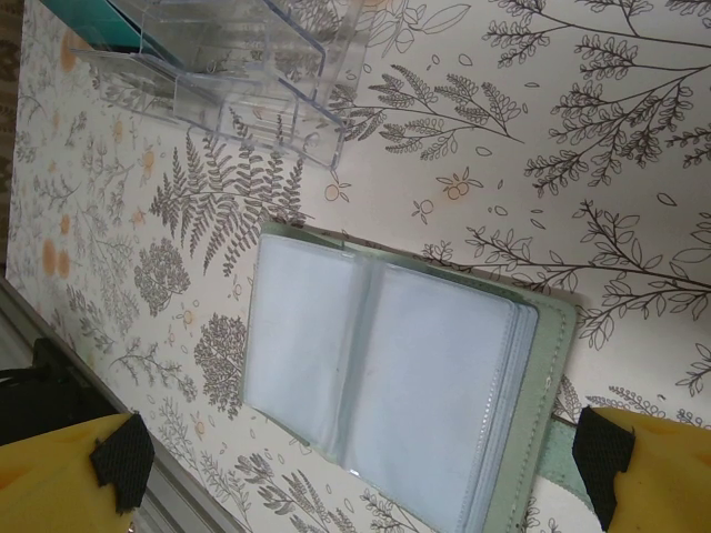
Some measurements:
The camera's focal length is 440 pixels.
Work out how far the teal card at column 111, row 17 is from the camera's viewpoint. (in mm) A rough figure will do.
215

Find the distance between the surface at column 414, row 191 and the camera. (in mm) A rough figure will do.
181

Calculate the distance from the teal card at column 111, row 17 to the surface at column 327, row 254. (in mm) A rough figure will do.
163

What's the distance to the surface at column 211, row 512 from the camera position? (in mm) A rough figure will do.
273

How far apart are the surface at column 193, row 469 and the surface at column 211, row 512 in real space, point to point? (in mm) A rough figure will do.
30

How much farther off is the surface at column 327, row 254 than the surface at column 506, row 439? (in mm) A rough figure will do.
46

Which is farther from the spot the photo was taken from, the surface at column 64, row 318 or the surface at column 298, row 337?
surface at column 64, row 318

